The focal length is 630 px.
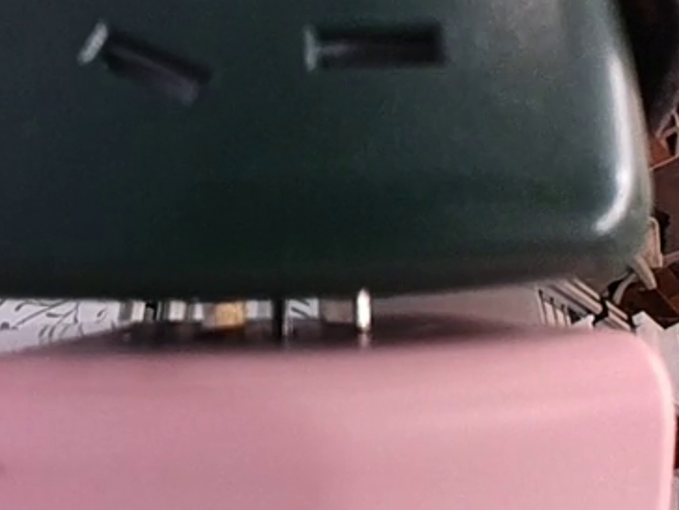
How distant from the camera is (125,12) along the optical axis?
0.038m

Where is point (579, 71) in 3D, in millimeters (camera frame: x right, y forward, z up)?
(16, 40, 12)

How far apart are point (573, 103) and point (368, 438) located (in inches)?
0.97

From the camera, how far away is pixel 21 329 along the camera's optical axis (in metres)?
0.342

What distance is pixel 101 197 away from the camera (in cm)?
3.7

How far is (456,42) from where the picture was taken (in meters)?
0.039

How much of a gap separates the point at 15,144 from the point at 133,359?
0.053 feet

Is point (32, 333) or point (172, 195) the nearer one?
point (172, 195)

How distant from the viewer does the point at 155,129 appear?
3.8cm

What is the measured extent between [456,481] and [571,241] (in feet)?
0.054

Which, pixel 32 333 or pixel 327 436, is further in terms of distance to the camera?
pixel 32 333

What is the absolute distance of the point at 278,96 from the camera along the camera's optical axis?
0.125 ft

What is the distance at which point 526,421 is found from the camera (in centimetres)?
3.8

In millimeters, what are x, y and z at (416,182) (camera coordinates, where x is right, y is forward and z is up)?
(5, 38, 4)

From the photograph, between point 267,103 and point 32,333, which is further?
point 32,333

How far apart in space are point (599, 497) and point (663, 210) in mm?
2021

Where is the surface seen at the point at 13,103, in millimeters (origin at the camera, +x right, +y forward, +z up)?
(-21, 37, 10)

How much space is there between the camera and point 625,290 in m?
1.733

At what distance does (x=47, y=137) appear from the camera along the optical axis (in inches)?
1.47
